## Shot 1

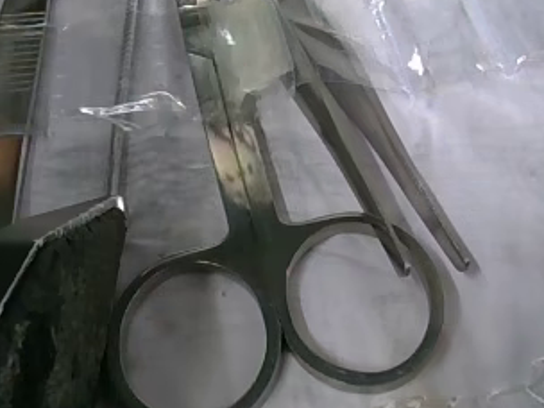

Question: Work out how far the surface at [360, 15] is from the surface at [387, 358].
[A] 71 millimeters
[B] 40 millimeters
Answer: [A]

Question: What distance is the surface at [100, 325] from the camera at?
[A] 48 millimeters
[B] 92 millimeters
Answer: [B]

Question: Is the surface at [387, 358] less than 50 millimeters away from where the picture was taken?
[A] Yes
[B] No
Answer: [B]

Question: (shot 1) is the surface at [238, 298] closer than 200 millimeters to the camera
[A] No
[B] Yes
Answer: [B]

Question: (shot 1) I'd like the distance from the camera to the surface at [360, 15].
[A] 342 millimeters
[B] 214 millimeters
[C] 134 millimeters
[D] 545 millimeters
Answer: [C]

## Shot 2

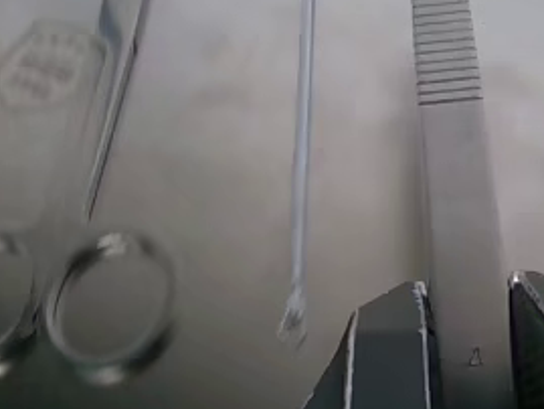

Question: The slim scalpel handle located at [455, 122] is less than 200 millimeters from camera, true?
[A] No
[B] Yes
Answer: [B]

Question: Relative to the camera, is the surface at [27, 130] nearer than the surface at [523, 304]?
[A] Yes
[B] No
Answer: [B]

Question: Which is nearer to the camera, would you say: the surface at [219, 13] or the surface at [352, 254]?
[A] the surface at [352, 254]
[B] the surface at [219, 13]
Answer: [A]

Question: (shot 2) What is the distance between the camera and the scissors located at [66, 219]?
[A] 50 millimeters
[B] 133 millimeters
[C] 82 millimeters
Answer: [B]

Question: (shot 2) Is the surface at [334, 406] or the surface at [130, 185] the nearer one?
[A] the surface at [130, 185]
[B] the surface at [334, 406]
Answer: [B]

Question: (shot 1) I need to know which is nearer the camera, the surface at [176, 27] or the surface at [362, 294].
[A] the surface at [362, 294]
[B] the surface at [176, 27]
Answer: [A]

